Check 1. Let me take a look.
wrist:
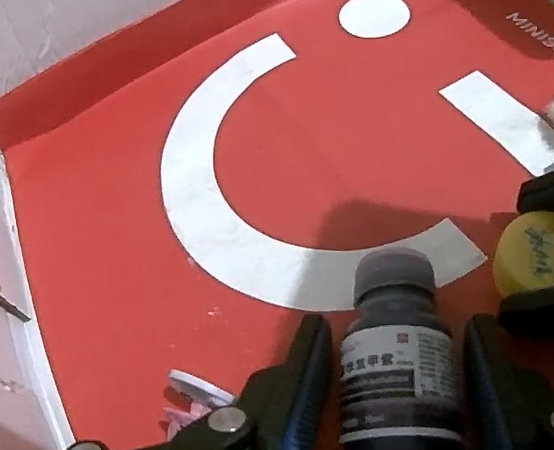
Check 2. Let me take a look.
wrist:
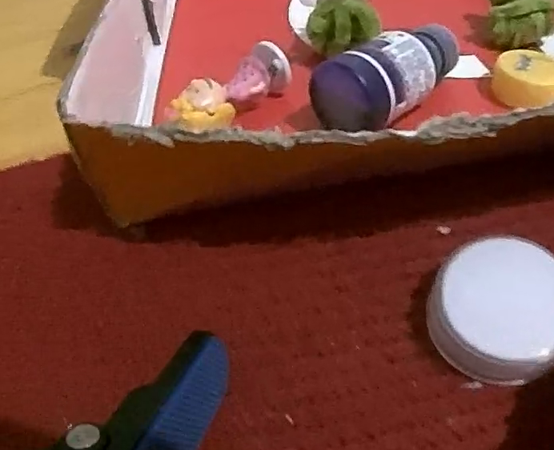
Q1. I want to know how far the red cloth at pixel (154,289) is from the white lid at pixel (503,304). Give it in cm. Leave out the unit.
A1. 10.1

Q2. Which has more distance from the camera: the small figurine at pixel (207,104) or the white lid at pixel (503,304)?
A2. small figurine

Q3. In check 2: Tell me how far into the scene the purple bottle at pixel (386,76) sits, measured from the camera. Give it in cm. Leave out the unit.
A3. 14.4

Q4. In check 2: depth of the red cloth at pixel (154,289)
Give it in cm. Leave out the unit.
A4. 14.9

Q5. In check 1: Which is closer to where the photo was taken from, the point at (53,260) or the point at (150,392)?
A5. point at (150,392)

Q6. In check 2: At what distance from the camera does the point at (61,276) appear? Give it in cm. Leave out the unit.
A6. 15.7

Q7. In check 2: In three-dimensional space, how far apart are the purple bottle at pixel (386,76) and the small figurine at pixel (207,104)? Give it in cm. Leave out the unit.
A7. 6.0

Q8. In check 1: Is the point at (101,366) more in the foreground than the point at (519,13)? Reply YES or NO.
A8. YES.

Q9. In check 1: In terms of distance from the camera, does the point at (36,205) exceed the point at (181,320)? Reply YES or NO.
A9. YES.

